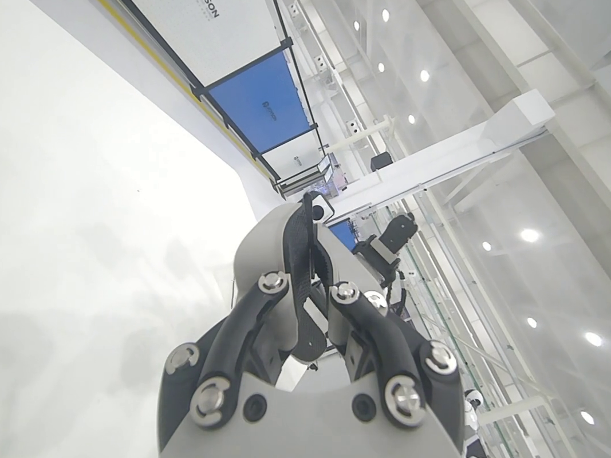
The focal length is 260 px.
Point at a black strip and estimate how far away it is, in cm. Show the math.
Position in the image: (287, 42)
Endpoints: (203, 93), (291, 40)
Size in pixels = sqrt((291 - 203)**2 + (93 - 40)**2) = 103 px
Physical size ~ 87.0 cm
Distance from the camera = focal length * physical size / size in pixels = 260 * 87.0 / 103 = 219.6 cm
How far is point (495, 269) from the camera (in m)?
3.955
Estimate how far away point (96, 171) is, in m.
0.289
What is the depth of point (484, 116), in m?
3.116
